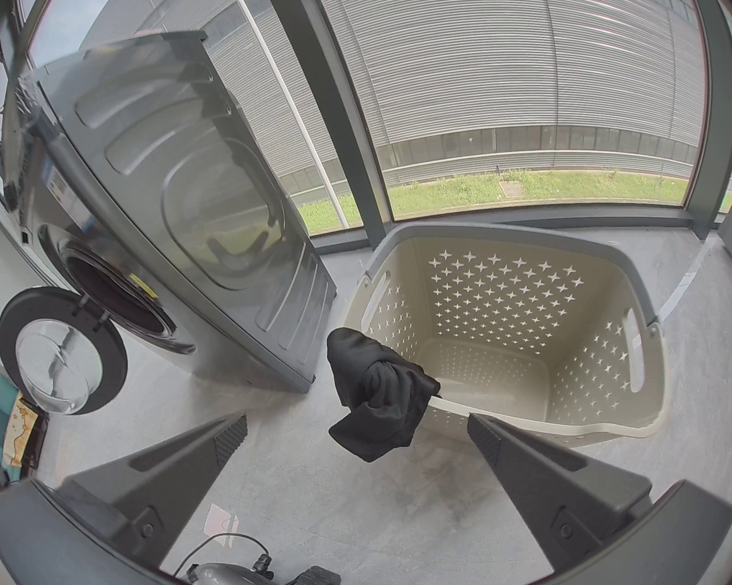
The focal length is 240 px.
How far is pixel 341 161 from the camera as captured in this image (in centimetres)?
60.9

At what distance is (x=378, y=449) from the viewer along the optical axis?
232 mm

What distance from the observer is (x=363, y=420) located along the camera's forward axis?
22.4cm

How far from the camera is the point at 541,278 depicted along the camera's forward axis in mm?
328

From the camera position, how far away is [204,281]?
325mm

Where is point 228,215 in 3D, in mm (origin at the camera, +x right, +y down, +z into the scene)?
(-247, -140, 374)

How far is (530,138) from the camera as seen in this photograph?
1.921 feet

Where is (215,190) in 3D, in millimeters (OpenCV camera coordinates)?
(-260, -180, 347)

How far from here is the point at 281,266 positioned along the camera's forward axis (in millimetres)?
524

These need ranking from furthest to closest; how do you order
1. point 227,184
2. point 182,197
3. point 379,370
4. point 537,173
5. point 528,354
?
point 537,173, point 528,354, point 227,184, point 182,197, point 379,370

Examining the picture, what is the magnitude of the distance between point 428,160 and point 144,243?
78.7 cm

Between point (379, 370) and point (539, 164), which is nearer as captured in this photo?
point (379, 370)

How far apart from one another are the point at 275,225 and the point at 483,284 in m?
0.45

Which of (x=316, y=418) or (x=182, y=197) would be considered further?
(x=316, y=418)

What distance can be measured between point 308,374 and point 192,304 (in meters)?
0.37

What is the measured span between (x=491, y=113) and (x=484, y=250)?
0.54 metres

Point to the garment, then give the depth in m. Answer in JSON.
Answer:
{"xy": [377, 394], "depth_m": 0.222}

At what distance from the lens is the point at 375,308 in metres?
0.37
